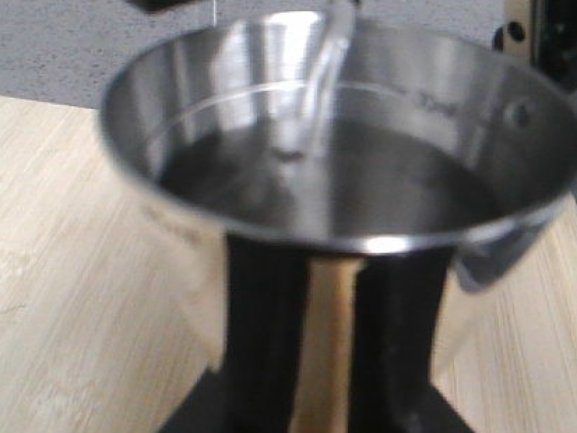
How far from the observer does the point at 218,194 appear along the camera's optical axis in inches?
4.35

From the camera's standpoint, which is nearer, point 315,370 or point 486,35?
point 315,370

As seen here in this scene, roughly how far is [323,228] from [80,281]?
0.144m

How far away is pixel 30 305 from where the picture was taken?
0.224m

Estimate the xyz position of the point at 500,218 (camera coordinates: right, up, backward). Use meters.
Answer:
(0.033, 0.000, -0.107)

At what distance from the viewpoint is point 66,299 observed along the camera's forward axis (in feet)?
0.746

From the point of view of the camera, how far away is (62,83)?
368 mm

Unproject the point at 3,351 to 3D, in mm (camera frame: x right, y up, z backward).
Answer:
(-84, -39, -210)

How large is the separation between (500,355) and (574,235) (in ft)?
0.258

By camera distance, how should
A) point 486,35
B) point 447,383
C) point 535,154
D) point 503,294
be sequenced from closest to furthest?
point 535,154
point 447,383
point 503,294
point 486,35

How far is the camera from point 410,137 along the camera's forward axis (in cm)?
11.9

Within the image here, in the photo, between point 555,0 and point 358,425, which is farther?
point 555,0

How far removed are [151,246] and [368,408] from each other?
7.24 inches

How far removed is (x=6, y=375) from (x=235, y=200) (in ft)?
0.415

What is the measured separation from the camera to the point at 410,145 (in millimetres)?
119

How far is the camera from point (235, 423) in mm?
83

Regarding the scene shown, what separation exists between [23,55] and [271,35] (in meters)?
0.316

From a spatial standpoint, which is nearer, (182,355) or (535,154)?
(535,154)

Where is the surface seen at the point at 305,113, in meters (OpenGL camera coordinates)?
(0.003, 0.018, -0.119)

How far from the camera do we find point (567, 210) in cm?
28.7

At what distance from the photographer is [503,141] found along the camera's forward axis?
108 millimetres

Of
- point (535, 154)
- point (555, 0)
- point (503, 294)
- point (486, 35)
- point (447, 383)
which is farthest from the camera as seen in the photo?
point (486, 35)

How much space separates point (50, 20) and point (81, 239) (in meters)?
0.228
